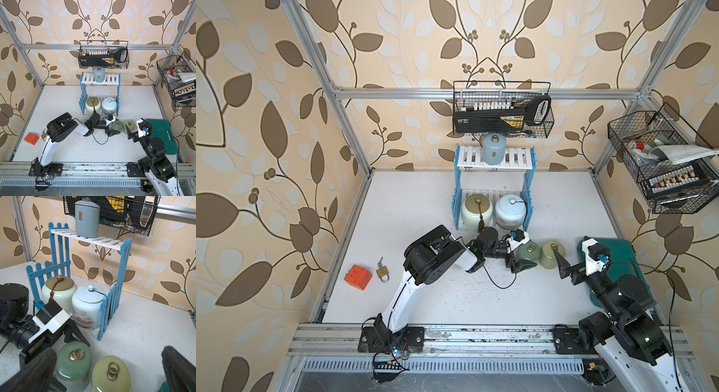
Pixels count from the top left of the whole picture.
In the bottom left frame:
- How far is the yellow-green canister at <110, 372> displaced vertically from the end effector's aim, in the end effector frame? Round it.
- That's 14 centimeters down, gripper frame.
- what depth is the yellow-green canister at <110, 372> at
Round it.
- It's roughly 22 centimeters from the lens.
